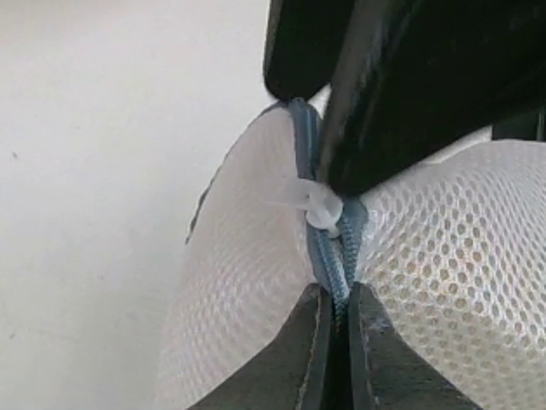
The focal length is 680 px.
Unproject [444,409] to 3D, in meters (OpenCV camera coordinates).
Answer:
(0.021, 0.024, 0.079)

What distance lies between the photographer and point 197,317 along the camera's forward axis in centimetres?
18.2

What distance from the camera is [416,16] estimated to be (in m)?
0.102

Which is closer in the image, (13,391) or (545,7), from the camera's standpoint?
(545,7)

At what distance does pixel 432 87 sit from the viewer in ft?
0.378

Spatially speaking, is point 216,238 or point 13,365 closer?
point 216,238

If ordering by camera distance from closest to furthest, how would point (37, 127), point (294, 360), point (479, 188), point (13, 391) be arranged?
point (294, 360), point (479, 188), point (13, 391), point (37, 127)

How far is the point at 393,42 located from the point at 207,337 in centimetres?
9.8

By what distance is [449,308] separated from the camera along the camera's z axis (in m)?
0.155

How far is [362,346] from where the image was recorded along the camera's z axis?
0.343 feet

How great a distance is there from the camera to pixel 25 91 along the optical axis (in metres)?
0.397

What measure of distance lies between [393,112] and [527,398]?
8.8cm

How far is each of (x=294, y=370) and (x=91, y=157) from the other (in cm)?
30.9

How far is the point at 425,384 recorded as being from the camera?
0.289 feet

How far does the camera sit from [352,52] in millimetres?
114

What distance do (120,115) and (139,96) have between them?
0.053 feet

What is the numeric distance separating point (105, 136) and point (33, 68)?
60 millimetres

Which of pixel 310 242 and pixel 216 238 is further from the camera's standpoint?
pixel 216 238

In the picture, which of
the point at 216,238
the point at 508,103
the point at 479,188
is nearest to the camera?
the point at 508,103

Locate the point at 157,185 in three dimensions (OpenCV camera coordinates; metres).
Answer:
(-0.062, -0.011, 0.379)

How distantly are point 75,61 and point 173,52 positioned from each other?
5.5cm

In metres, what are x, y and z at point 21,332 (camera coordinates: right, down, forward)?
(-0.120, 0.062, 0.341)

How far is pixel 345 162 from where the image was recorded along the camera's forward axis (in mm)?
124
